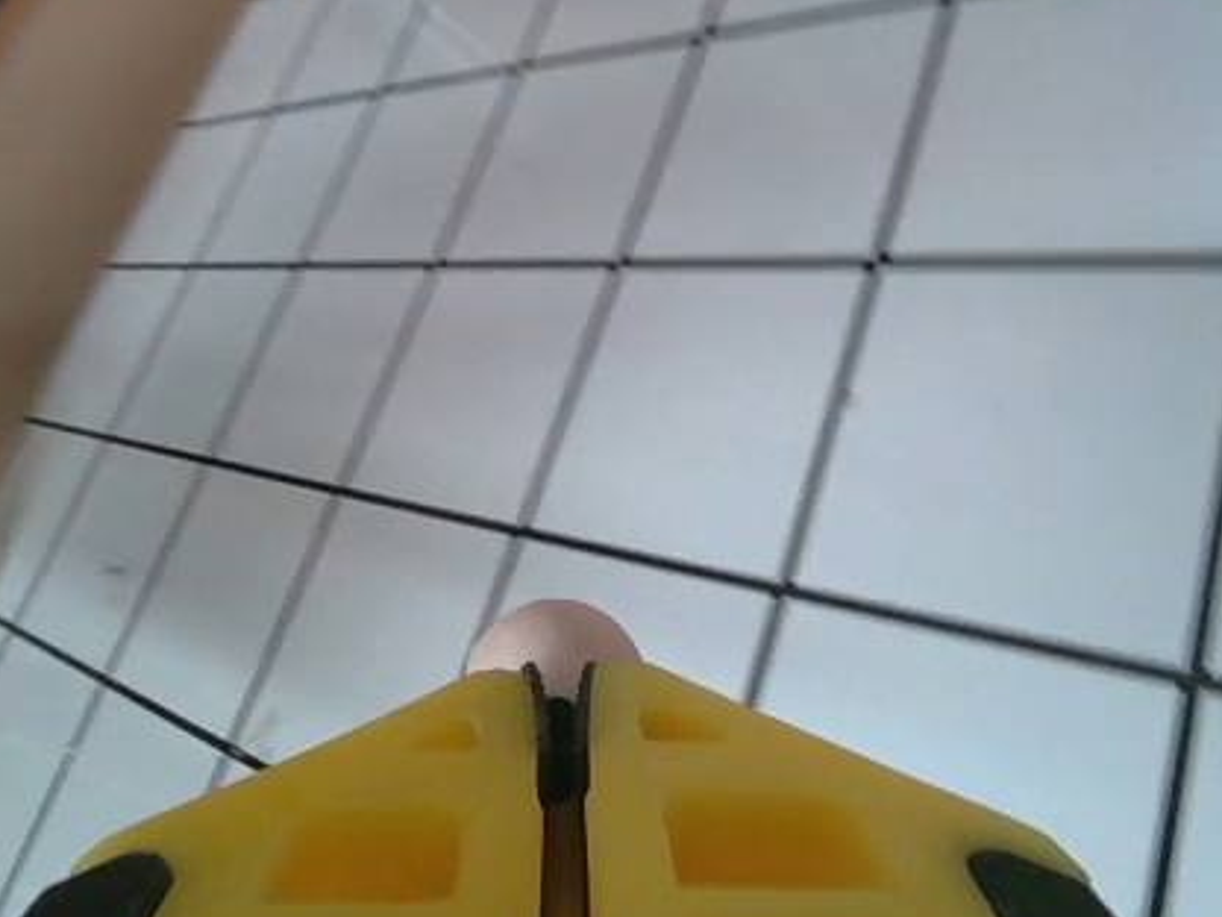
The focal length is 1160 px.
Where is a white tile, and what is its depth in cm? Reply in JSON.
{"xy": [1026, 454], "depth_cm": 28.4}
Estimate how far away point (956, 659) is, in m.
0.271
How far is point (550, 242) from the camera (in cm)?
44.0
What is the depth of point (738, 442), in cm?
34.1
